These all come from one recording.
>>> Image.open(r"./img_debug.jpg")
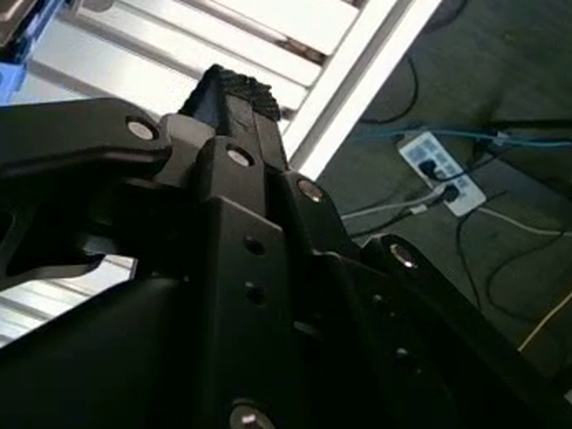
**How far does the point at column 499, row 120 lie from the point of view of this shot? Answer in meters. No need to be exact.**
1.39

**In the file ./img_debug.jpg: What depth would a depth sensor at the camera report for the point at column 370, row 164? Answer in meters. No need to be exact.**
1.44

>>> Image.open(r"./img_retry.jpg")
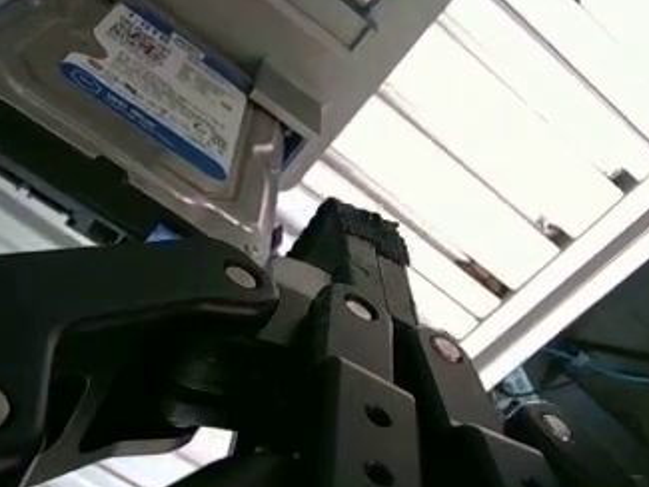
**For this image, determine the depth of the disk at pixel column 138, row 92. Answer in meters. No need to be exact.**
0.25

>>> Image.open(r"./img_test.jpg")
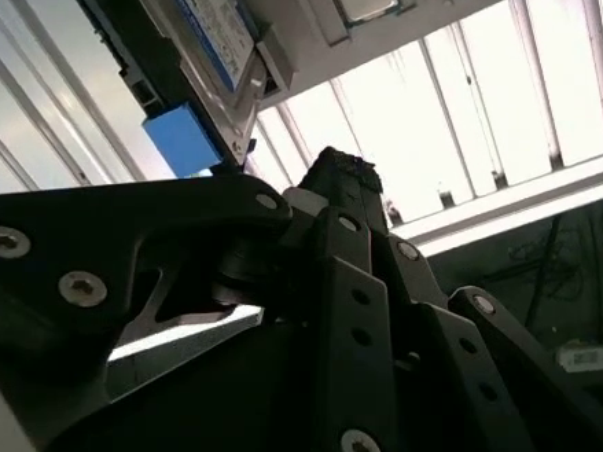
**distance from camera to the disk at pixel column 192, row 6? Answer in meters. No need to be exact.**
0.23

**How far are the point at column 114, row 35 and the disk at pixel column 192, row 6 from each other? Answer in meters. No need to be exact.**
0.05

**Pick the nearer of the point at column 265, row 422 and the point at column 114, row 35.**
point at column 265, row 422

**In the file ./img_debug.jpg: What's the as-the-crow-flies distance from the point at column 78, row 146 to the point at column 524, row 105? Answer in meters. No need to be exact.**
1.39

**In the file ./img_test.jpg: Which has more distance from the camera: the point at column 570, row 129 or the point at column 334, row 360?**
point at column 570, row 129

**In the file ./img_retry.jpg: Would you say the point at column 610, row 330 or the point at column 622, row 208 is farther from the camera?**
point at column 610, row 330

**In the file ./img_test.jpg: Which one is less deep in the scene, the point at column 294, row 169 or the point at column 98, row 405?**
point at column 98, row 405

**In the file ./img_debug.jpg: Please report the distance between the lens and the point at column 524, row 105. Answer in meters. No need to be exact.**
1.37

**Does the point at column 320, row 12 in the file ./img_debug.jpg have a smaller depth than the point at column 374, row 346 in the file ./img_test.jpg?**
No.

